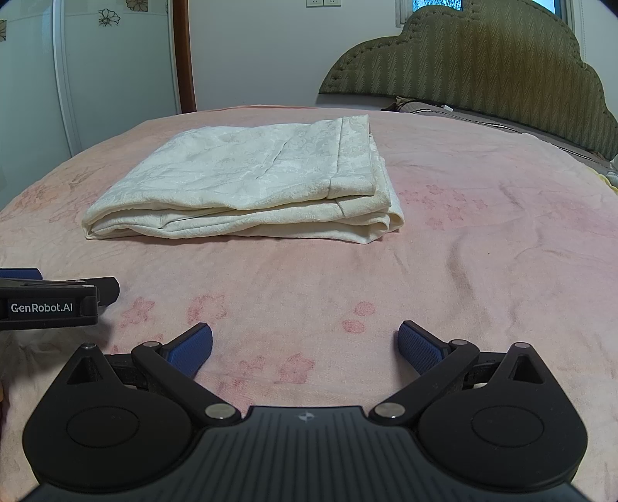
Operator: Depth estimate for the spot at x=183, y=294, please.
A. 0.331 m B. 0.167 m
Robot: B. 0.167 m
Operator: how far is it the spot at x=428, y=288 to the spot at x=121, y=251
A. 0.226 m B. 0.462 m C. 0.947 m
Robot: A. 0.226 m
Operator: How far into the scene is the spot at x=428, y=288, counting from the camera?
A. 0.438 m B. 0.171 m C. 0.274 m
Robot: B. 0.171 m
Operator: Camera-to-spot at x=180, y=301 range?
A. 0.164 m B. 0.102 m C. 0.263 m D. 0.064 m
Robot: A. 0.164 m
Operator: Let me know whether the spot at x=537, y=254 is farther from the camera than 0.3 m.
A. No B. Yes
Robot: A. No
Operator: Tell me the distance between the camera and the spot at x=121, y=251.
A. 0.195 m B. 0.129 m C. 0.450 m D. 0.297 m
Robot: A. 0.195 m
